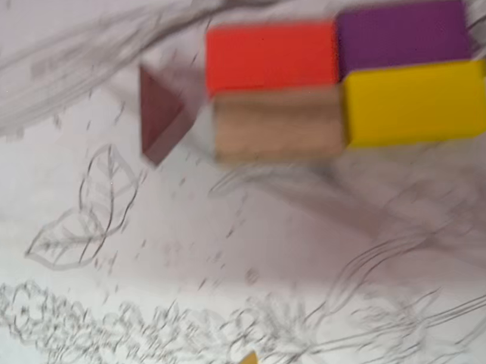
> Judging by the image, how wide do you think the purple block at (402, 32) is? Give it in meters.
0.029 meters.
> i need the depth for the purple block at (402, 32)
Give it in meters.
0.186 meters.
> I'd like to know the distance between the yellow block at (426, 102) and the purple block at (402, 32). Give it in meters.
0.033 meters.
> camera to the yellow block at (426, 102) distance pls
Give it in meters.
0.182 meters.
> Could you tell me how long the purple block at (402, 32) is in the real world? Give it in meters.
0.059 meters.
